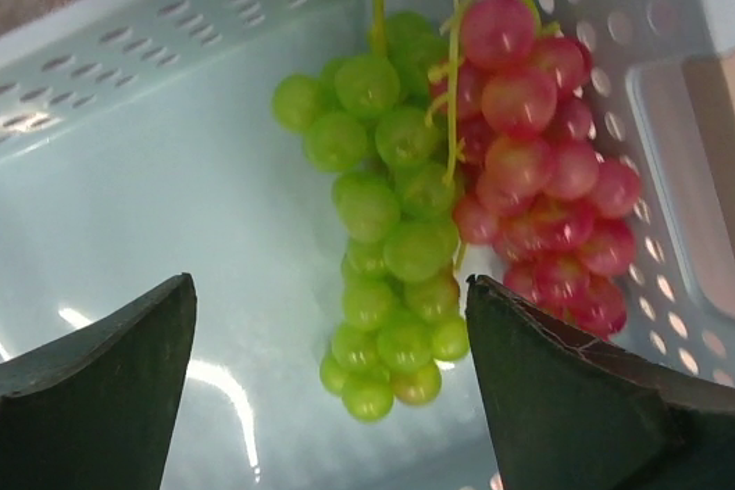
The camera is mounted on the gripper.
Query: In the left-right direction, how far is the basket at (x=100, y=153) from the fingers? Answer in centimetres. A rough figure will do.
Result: 8 centimetres left
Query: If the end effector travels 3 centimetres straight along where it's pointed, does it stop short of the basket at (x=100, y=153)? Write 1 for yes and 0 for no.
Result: 1
